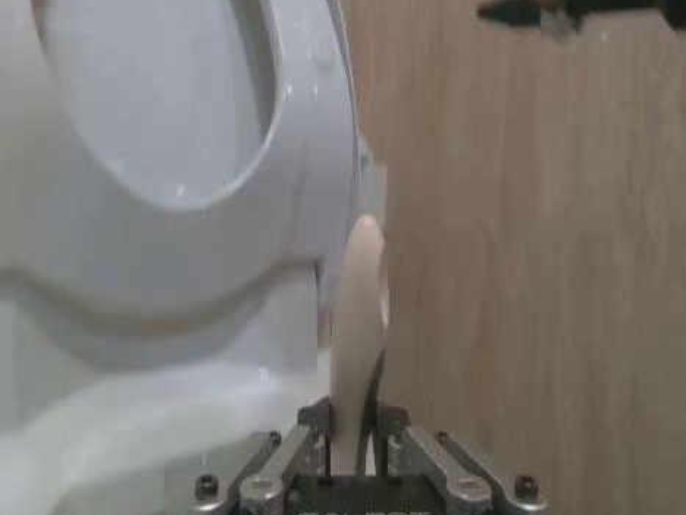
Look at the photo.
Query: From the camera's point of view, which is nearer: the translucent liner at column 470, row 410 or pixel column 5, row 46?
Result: I don't see a translucent liner.
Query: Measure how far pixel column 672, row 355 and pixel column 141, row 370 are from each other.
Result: 21.3 inches
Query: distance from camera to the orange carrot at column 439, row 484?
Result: I can't tell, because I don't see any orange carrot.
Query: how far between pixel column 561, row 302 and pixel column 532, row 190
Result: 4.7 inches
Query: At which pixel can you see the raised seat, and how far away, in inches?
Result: column 153, row 77, 16.7 inches
